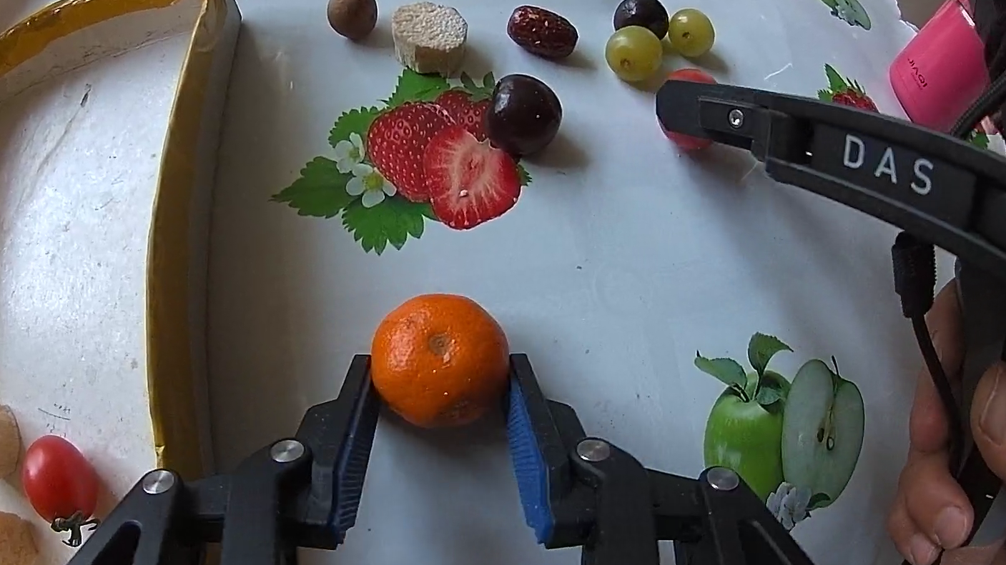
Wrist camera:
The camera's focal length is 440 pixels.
Question: What distance separates the yellow-rimmed tray from the camera?
(A) 52.5 cm
(B) 13.3 cm
(C) 26.4 cm
(D) 104.4 cm
Answer: B

Question: 5 cm wide hole, the orange fruit near (438, 351) pass or not
(A) No
(B) Yes
Answer: B

Question: How far are the orange fruit near (438, 351) and the yellow-rimmed tray near (61, 273) from each other?
(A) 16.0 cm
(B) 23.8 cm
(C) 35.2 cm
Answer: A

